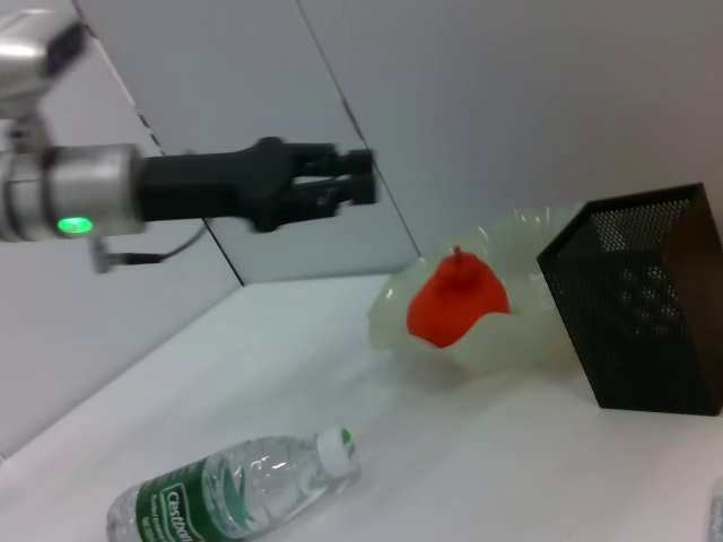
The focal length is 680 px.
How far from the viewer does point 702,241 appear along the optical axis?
37.1 centimetres

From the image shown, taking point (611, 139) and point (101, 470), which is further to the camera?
point (101, 470)

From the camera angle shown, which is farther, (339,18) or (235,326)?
(235,326)

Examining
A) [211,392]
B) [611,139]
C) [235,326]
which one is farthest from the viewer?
[235,326]

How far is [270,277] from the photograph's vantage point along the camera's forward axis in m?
1.032

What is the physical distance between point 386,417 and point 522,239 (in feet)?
0.694

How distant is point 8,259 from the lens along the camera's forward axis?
87.3 cm

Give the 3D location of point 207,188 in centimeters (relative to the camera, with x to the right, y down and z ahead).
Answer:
(-10.2, -5.3, 43.1)

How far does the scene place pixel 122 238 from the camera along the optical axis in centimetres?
97.1

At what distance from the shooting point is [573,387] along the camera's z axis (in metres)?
0.459

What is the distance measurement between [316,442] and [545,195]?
12.40 inches

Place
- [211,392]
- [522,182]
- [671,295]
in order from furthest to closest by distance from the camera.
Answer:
[211,392]
[522,182]
[671,295]

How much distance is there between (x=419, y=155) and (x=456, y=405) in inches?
11.28

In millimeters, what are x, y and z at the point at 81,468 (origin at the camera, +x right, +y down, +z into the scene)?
(-302, 206, 727)

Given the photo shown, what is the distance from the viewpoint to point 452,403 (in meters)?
0.510

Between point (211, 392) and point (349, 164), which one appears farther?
point (211, 392)

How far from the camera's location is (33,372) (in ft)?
2.922

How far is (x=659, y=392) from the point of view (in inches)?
15.39

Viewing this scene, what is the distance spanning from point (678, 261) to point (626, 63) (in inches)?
8.68

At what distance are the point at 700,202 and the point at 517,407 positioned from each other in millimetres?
178

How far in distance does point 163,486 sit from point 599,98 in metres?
0.431

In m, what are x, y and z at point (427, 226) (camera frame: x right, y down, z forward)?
(0.064, -0.050, 0.746)

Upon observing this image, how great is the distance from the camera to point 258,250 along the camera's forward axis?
101.0cm
